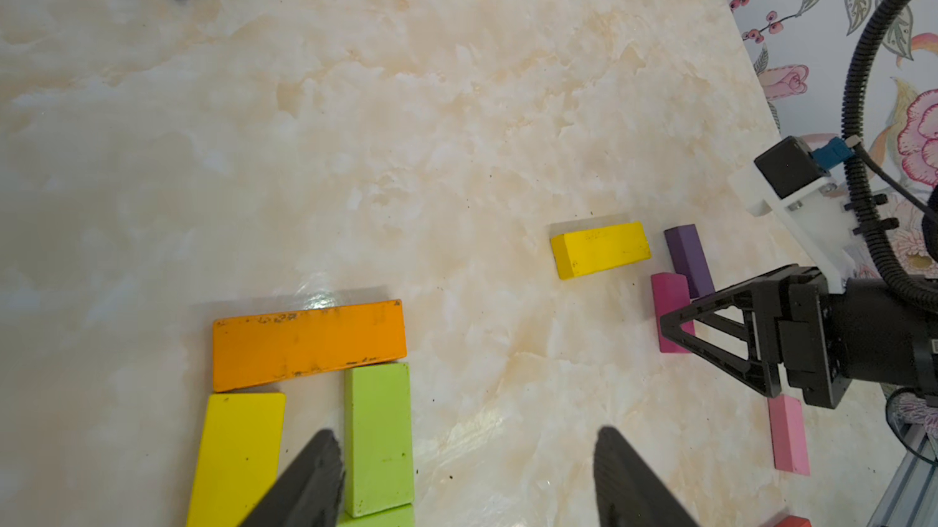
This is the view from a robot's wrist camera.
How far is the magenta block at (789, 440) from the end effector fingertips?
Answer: 16 inches.
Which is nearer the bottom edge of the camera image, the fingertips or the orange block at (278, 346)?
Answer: The fingertips.
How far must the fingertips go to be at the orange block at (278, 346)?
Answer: 5 inches.
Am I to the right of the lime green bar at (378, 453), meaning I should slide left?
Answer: Yes.
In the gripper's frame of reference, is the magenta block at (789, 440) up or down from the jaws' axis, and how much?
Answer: Down: 10 inches.
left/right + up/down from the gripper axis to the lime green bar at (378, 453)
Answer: Left: 2 inches, then down: 4 inches.
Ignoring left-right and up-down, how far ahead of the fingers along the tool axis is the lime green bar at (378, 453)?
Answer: 3 inches.
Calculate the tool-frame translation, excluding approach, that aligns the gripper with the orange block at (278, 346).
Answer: Left: 3 inches, then down: 2 inches.
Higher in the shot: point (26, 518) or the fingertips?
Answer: The fingertips.
